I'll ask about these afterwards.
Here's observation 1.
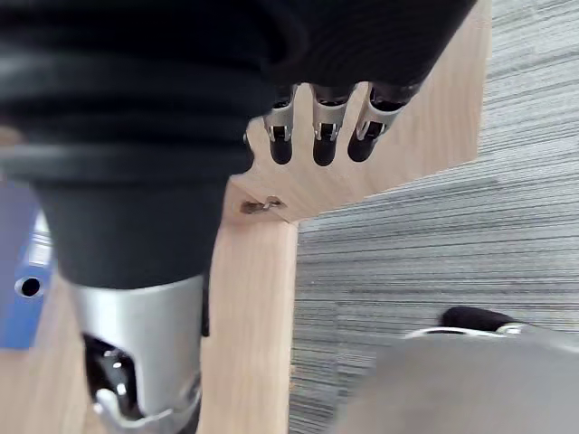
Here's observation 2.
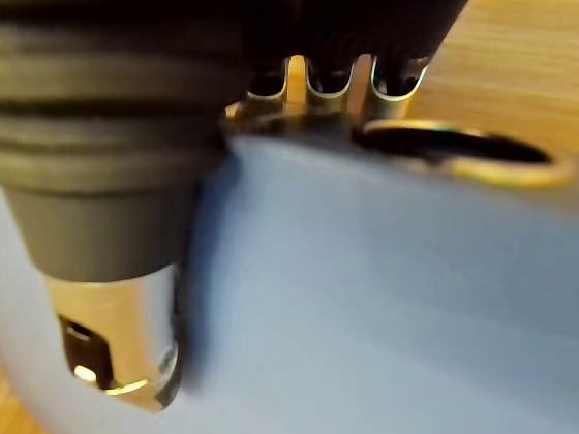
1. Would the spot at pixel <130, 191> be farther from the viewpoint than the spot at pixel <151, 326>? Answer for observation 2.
no
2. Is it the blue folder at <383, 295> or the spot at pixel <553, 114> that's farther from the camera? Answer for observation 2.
spot at pixel <553, 114>
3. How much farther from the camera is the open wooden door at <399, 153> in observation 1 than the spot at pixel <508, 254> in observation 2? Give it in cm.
41.4
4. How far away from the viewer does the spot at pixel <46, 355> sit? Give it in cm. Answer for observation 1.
34.4
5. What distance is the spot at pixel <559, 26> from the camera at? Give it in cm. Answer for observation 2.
12.0
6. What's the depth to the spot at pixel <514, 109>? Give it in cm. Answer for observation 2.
11.1
